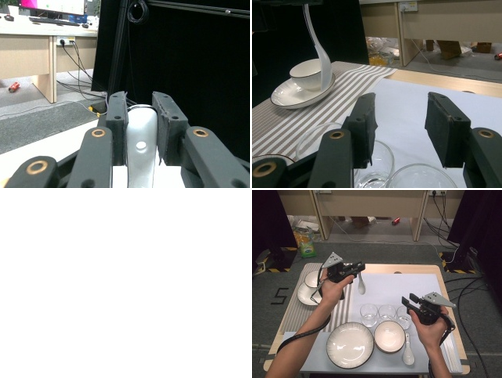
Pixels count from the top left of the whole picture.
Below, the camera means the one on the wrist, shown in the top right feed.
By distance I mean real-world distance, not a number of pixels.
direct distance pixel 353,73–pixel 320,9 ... 841 mm
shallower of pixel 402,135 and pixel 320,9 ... pixel 402,135
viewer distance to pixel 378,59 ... 2149 mm
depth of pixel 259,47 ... 914 mm
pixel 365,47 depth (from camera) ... 1708 mm
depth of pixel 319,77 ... 474 mm
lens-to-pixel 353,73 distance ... 584 mm
